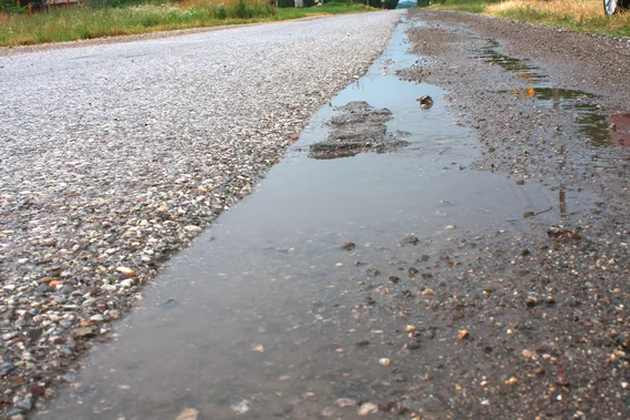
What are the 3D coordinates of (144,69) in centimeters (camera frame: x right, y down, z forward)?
(-318, -262, 1162)

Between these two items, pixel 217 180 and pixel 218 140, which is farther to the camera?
pixel 218 140

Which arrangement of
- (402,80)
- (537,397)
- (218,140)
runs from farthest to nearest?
(402,80), (218,140), (537,397)

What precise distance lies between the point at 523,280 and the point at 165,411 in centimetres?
145

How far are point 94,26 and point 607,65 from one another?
65.6 feet

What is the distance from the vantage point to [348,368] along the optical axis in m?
1.99

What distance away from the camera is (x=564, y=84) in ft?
23.6

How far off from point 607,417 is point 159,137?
15.1 feet

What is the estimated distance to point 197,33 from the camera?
79.5 feet

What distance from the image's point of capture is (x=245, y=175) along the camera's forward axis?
167 inches

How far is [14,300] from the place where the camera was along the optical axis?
101 inches

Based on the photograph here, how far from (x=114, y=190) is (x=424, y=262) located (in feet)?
7.29

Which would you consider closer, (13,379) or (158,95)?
(13,379)

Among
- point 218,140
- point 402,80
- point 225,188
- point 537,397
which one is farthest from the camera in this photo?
point 402,80

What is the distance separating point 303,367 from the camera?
6.61ft

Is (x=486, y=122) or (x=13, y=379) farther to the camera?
(x=486, y=122)

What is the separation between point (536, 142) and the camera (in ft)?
14.9

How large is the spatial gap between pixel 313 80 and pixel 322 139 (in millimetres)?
3877

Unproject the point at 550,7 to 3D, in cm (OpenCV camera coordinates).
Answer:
(854, -734, 2247)

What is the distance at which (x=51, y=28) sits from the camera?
863 inches

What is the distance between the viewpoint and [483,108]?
6.05 m

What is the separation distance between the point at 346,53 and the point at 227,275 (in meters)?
11.1

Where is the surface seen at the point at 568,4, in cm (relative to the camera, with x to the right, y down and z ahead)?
(839, -677, 2052)
